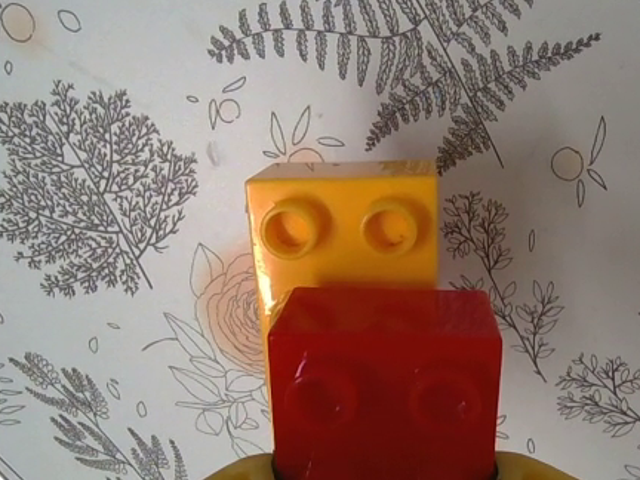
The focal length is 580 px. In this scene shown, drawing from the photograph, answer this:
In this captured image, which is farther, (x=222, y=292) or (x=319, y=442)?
(x=222, y=292)

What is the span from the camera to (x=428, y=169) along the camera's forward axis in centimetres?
10.9

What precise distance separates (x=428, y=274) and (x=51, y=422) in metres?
0.15

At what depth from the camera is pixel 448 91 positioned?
142mm

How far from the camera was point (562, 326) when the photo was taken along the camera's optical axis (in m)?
0.15

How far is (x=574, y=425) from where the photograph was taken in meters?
0.16

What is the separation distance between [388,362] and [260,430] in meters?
0.11

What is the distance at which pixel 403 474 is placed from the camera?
8.6 centimetres

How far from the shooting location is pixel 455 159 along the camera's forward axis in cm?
14.7

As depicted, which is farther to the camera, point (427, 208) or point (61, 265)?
point (61, 265)

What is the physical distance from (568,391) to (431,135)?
0.272 ft

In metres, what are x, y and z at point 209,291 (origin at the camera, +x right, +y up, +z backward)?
(-0.031, -0.015, -0.168)

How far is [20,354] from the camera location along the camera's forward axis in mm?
185

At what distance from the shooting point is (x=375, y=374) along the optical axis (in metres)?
0.08

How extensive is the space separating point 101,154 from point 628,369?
6.18 inches

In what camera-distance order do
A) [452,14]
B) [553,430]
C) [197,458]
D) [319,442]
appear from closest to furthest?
1. [319,442]
2. [452,14]
3. [553,430]
4. [197,458]

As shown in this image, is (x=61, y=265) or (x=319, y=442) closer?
(x=319, y=442)

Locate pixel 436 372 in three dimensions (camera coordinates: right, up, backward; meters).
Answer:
(0.017, -0.019, -0.082)

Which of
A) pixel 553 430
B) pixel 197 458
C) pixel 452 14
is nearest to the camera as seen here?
pixel 452 14

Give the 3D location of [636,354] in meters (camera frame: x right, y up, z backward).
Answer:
(0.088, -0.032, -0.152)

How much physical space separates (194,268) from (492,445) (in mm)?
107

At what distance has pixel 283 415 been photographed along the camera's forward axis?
86mm

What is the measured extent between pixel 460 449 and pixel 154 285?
4.42 inches
